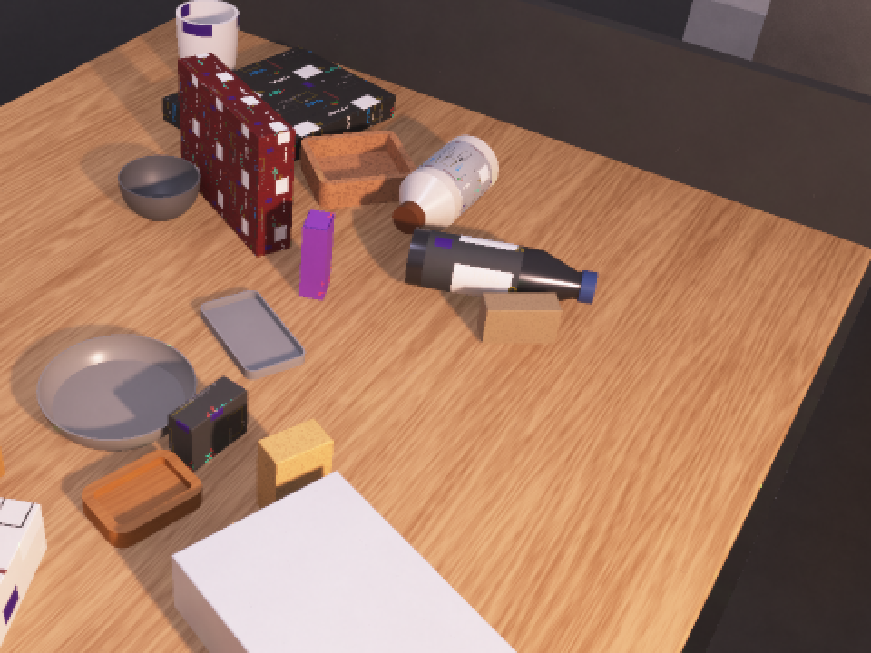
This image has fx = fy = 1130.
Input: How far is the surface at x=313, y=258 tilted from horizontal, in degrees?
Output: 90
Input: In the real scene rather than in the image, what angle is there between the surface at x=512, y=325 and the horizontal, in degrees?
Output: 90
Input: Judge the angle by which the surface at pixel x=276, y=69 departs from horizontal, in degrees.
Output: 0
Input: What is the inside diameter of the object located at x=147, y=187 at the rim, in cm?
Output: 8
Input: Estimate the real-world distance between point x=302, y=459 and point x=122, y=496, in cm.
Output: 14
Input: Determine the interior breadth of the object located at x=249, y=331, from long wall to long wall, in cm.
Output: 5
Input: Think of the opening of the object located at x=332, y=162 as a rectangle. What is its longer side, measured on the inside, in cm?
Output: 9
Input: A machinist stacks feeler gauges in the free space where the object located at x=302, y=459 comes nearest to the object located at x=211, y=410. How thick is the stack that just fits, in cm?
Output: 6
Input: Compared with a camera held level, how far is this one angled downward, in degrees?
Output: 39
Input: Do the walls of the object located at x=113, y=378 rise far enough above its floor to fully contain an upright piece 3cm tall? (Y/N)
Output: N
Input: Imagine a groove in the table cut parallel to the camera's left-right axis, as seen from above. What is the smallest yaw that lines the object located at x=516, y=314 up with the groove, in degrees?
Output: 8
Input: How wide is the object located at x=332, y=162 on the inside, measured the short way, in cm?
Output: 8
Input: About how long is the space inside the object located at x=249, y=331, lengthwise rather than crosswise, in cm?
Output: 10
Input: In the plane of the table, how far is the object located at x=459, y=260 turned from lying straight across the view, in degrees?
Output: 9
